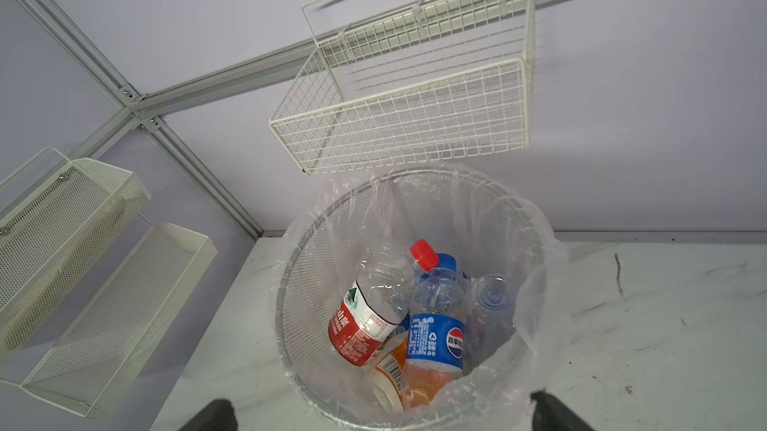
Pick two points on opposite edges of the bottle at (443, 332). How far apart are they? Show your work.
True size ≈ 5.3 cm
Edge pixels: (410, 331), (463, 334)
Apparent size = sqrt((463 - 410)^2 + (334 - 331)^2) = 53 px
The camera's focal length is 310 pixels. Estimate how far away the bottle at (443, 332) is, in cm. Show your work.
Distance from the camera = focal length * true size / apparent size = 310 * 5.3 / 53 = 31.0 cm
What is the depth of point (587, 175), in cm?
48.5
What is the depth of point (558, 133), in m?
0.45
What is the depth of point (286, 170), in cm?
69.4
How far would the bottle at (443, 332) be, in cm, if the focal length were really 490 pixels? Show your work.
Distance from the camera = focal length * true size / apparent size = 490 * 5.3 / 53 = 49.0 cm
